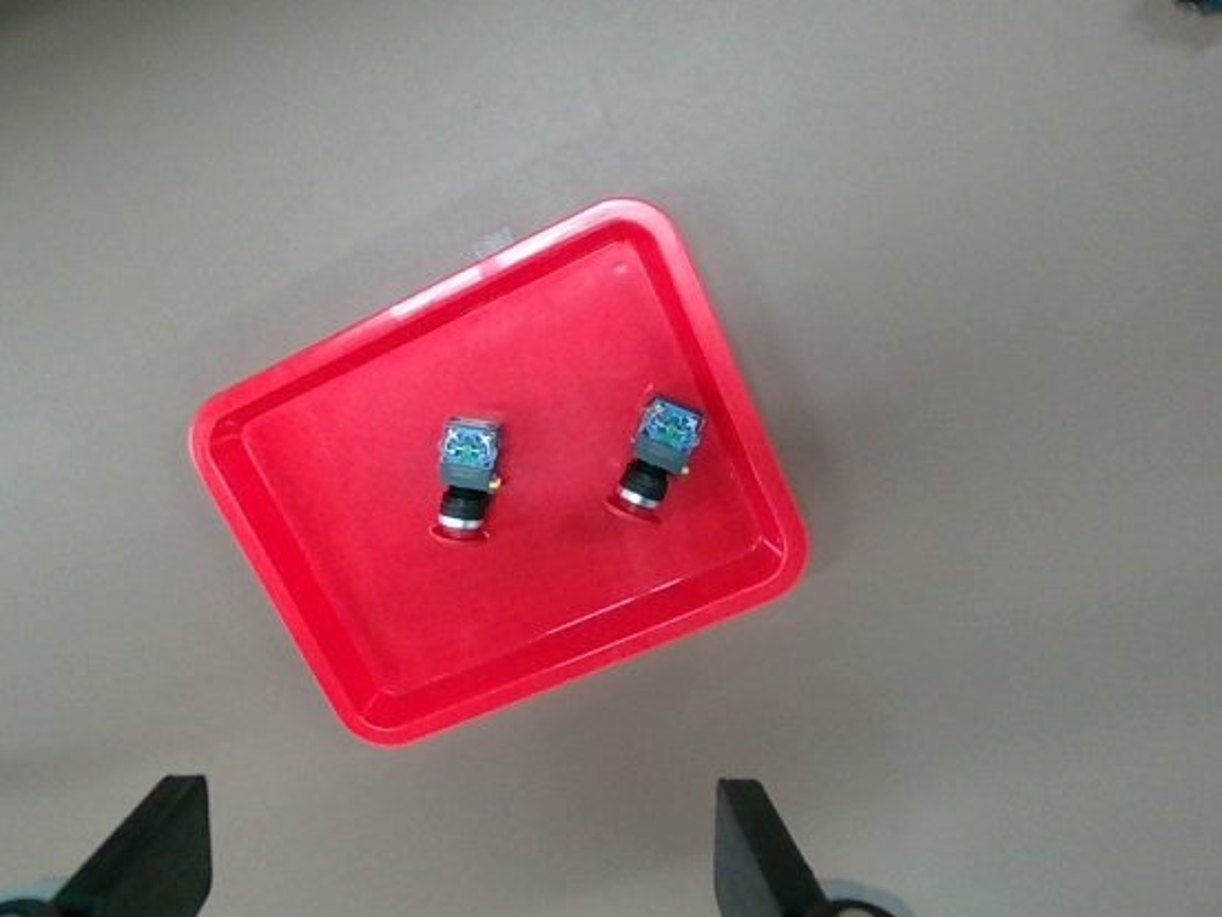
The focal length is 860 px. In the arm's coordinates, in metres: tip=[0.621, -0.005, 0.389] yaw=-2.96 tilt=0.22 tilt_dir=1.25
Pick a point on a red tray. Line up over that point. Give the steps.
Red tray: at (470, 643)
Where the gripper would land: (568, 399)
Gap right in the image ≈ -0.069 m
Gap up in the image ≈ -0.169 m
Image right, in the arm's axes = (cos(yaw), sin(yaw)) = (cos(-2.96), sin(-2.96)) = (-0.984, -0.181)
Image up, in the arm's axes = (-sin(yaw), cos(yaw)) = (0.181, -0.984)
Move = gap right × image right + gap up × image up = -0.069 × (-0.984, -0.181) + (-0.169) × (0.181, -0.984) = (0.037, 0.179) m
New position = tip + move = (0.621, -0.005) + (0.037, 0.179) = (0.658, 0.174) m
Length of the move = √(0.037² + 0.179²) = 0.183 m
Lined up to begin with (within 0.02 m)? 0.183 ≥ 0.02, so no
